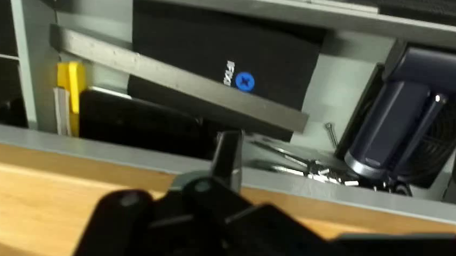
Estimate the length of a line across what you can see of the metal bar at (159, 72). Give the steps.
Physical span ≈ 30.9 cm
Opposite edges: (54, 35), (305, 124)
Span in the image = √((305 - 54)² + (124 - 35)²) = 266 px
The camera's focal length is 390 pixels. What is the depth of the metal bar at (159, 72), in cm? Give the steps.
Distance = focal length × physical span / span in the image = 390 × 30.9 / 266 = 45.3 cm
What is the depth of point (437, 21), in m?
0.398
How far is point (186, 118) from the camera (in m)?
0.478
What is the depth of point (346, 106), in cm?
48.2
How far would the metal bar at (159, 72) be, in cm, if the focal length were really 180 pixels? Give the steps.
Distance = focal length × physical span / span in the image = 180 × 30.9 / 266 = 20.9 cm
